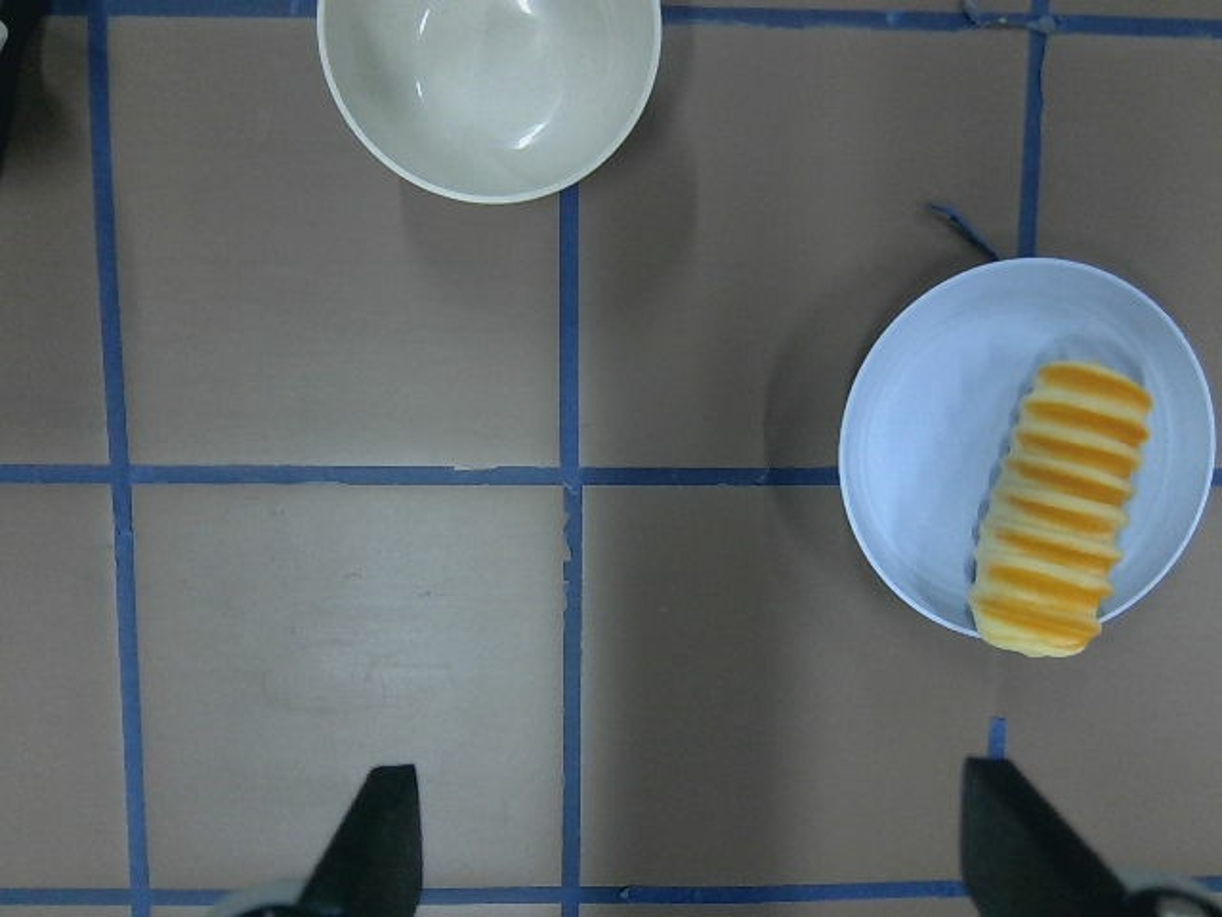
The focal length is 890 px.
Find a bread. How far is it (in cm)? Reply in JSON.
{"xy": [1058, 505], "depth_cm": 43.6}
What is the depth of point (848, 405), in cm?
45.2
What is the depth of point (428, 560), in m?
0.48
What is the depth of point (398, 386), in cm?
47.0
